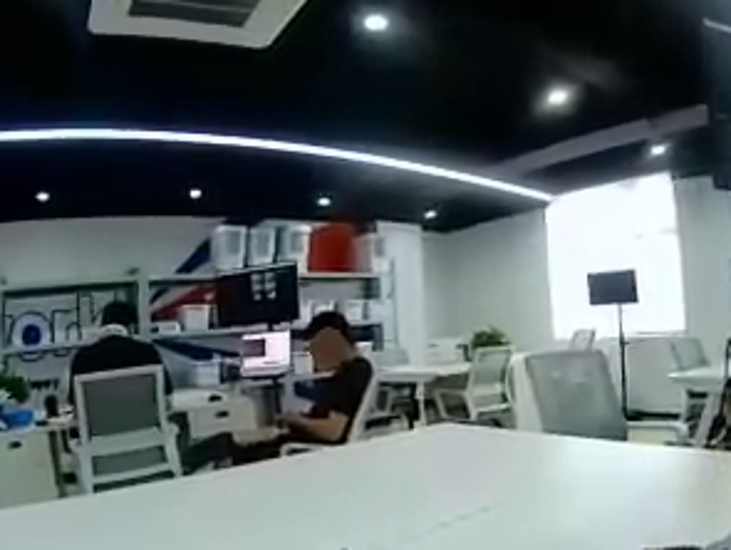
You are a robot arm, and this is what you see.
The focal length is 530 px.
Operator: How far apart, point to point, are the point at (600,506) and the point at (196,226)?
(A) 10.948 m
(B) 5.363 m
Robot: B
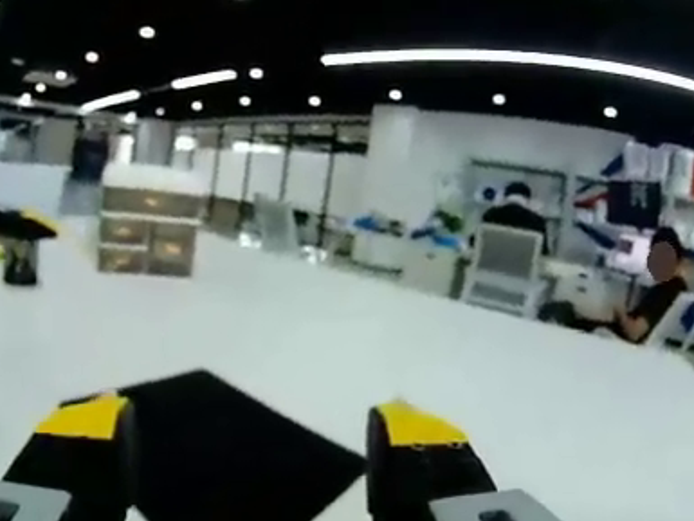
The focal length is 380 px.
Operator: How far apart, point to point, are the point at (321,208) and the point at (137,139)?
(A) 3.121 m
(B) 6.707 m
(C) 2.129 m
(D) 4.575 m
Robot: A
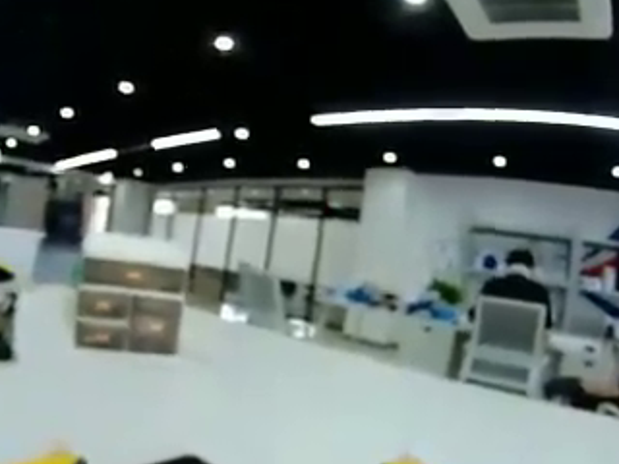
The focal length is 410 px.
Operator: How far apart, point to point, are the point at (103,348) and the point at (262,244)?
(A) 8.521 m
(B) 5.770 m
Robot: B
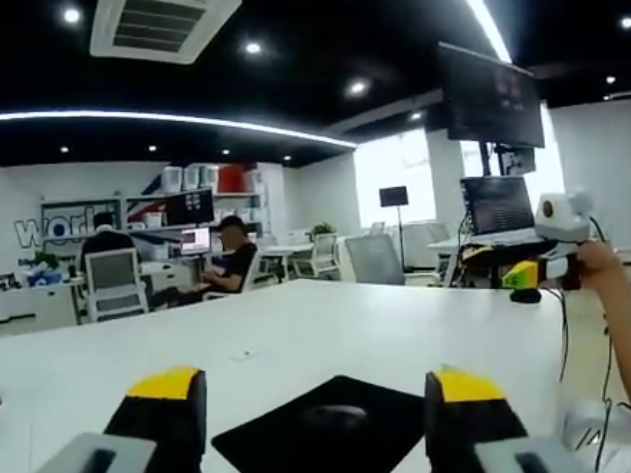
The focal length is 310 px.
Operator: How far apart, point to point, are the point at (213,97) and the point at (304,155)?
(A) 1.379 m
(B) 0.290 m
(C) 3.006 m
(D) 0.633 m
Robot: C
